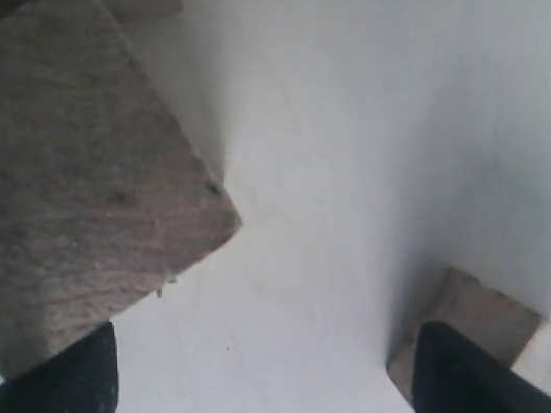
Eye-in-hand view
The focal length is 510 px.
How big is the gap between the gripper tips and the smallest cube at pixel (496, 326)? (in centimetres) Leave out the unit.
6
